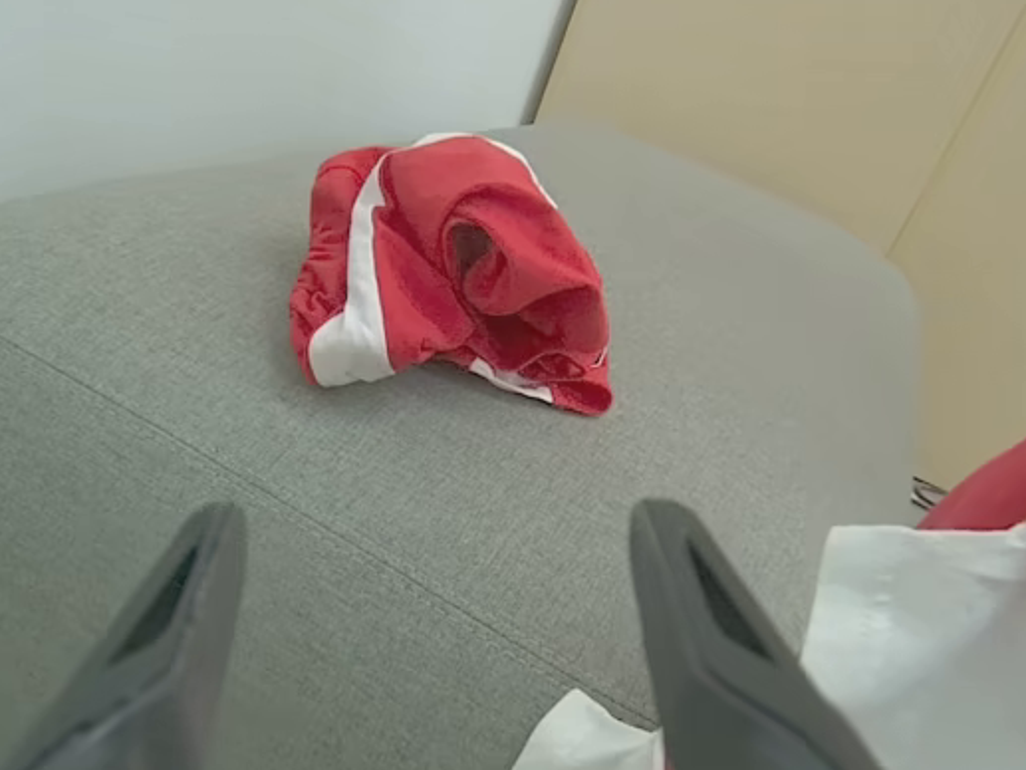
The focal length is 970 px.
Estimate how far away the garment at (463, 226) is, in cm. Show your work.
True span ≈ 11.2 cm
Edges: (449, 361), (473, 136)
Apparent span = sqrt((473 - 449)^2 + (361 - 136)^2) = 226 px
Distance from the camera = focal length * true span / apparent span = 970 * 11.2 / 226 = 48.1 cm
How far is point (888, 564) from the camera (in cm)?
24.5
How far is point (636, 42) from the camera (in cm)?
129.2
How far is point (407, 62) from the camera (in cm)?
112.4
